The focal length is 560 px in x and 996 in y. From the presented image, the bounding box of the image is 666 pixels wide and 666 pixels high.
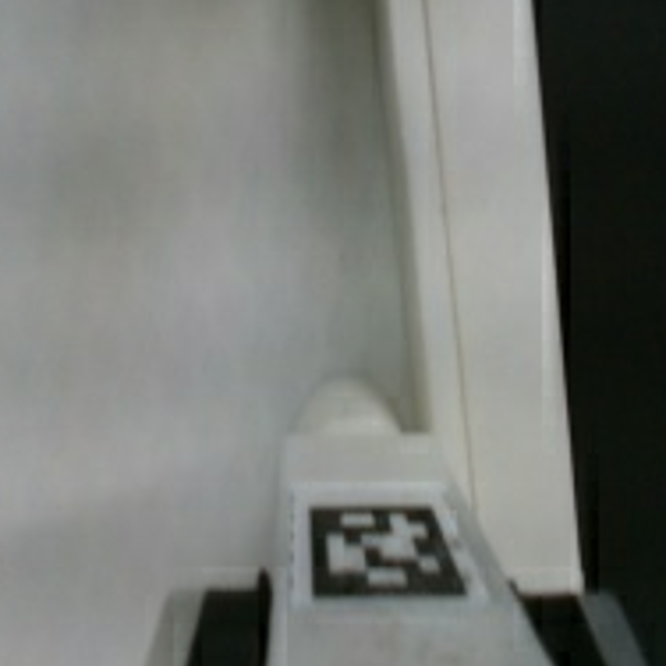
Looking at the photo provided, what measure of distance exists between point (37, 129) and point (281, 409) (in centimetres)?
6.7

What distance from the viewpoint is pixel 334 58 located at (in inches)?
5.19

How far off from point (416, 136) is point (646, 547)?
9.2 centimetres

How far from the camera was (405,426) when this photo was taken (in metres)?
0.138

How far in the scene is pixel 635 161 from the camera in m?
0.137

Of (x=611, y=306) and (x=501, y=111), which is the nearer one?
(x=501, y=111)

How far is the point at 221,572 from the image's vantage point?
0.141 metres

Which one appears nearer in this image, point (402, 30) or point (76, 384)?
point (402, 30)

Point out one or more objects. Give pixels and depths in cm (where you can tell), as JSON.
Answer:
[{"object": "tagged leg", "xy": [380, 540]}, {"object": "white slab", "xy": [161, 263], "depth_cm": 13.5}]

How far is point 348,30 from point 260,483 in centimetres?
6.5

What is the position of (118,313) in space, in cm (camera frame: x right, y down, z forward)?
(-5.1, -0.3, 13.6)

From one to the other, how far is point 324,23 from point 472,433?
6.3cm

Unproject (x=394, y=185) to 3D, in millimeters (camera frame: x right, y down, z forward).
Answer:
(14, -19, 127)

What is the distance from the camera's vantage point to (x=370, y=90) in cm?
13.2

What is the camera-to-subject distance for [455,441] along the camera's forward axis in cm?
11.3

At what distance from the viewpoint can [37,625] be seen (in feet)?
0.462

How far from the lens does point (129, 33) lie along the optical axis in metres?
0.131
